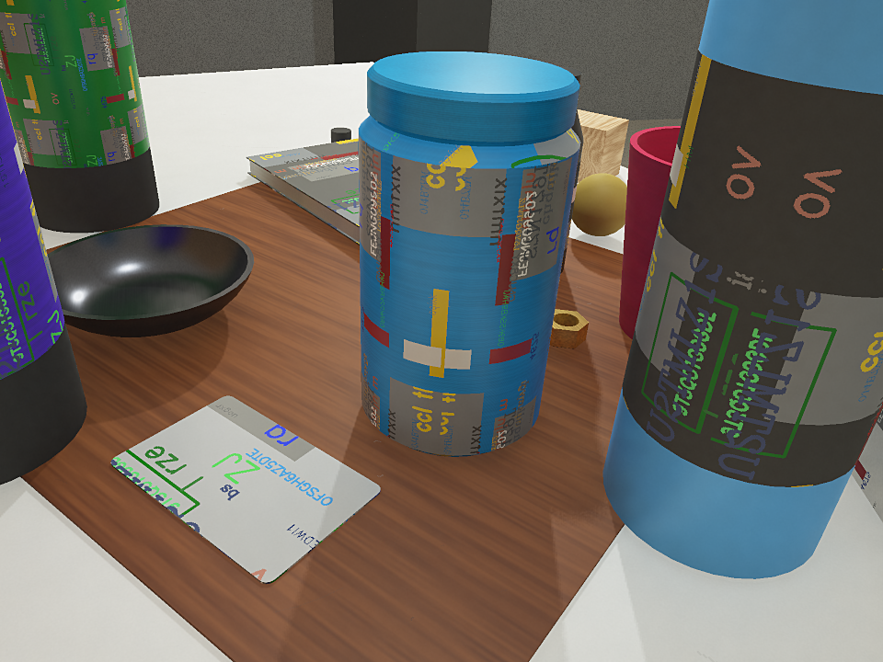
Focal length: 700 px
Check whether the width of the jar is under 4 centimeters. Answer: No.
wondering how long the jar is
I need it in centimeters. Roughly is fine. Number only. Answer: 14
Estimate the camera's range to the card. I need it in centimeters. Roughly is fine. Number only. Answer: 25
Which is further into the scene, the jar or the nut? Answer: nut
